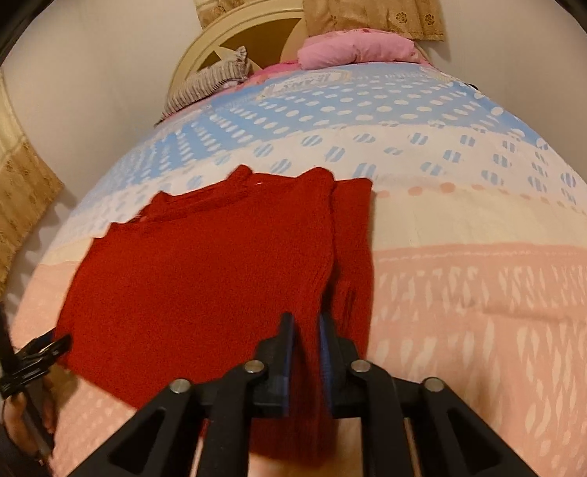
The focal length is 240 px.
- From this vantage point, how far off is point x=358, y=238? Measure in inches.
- ~6.9 inches
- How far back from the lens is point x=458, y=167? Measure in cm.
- ~20.8 centimeters
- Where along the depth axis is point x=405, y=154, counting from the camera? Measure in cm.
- ~24.3 centimeters
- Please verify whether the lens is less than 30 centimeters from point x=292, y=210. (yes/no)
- yes
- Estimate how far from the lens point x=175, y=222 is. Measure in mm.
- ~271 millimeters
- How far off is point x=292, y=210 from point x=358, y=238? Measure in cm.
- ~6.8 centimeters
